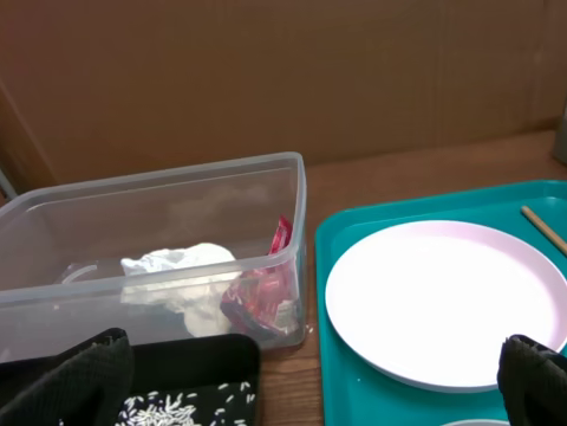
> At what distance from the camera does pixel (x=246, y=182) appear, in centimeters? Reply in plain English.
In camera coordinates, pixel (x=246, y=182) has a depth of 41.4 cm.
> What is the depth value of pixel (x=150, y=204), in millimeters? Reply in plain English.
From where the picture was taken, pixel (x=150, y=204) is about 437 mm away.
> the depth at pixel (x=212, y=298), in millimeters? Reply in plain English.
Pixel (x=212, y=298) sits 271 mm from the camera.
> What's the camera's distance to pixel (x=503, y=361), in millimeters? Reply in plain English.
From the lens, pixel (x=503, y=361) is about 90 mm away.
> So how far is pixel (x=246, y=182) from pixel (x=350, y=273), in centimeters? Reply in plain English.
The estimated distance from pixel (x=350, y=273) to pixel (x=246, y=182) is 15.1 cm.
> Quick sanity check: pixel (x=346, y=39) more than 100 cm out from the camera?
No
